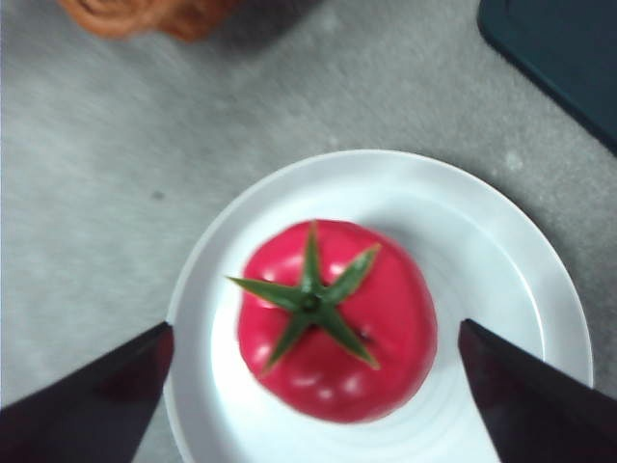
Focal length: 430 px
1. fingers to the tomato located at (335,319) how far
31 mm
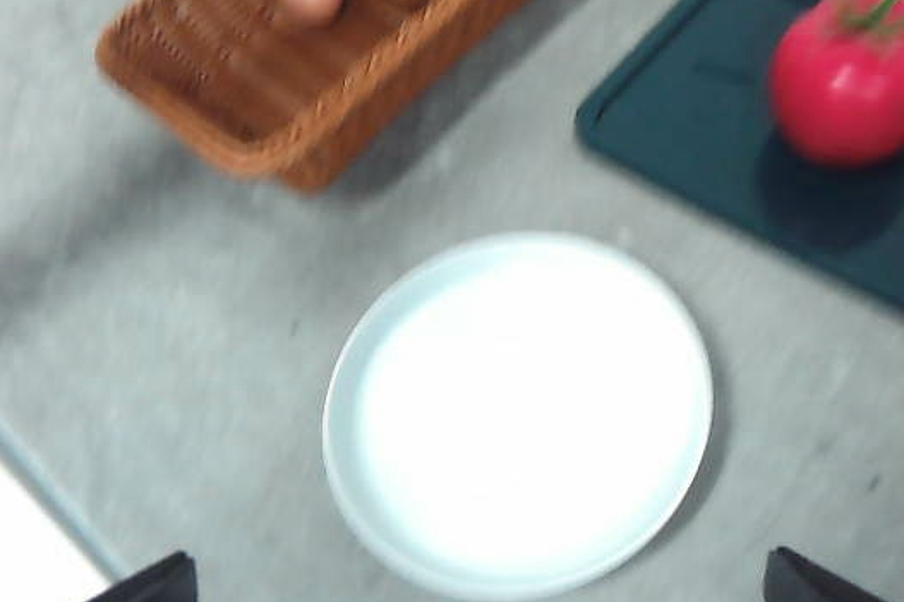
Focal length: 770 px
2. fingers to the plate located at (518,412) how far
256 mm
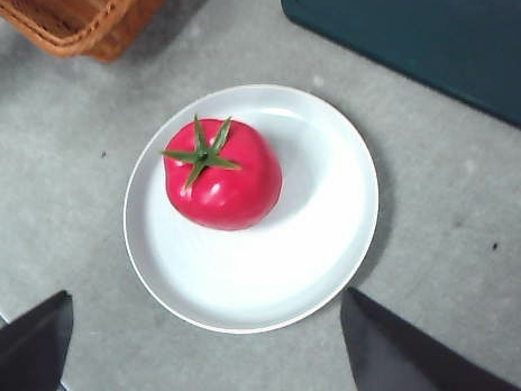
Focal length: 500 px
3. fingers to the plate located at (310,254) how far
233 mm
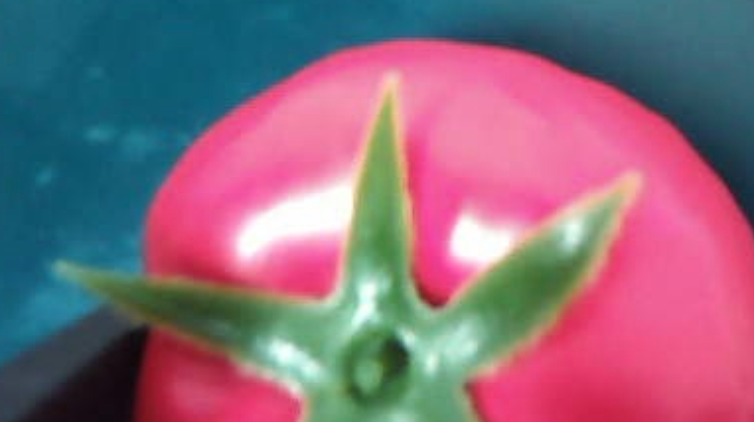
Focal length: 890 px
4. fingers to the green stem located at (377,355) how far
47 mm
